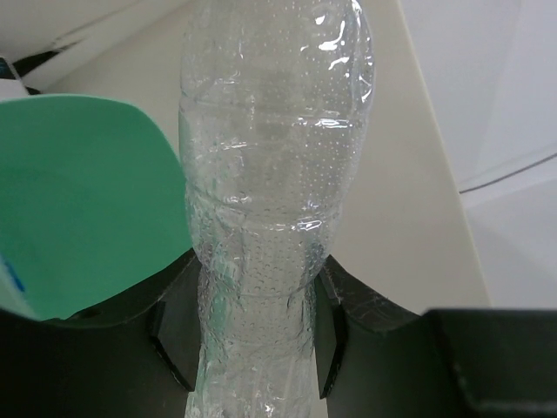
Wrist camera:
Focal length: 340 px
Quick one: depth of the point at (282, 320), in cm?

Its depth is about 13.1 cm.

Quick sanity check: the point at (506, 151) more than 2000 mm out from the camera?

no

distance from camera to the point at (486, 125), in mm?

It's about 1073 mm away.

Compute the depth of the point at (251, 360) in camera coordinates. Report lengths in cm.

13.3 cm, roughly.

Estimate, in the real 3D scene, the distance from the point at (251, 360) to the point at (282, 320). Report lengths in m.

Close to 0.021 m.

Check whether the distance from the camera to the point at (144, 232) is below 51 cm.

yes

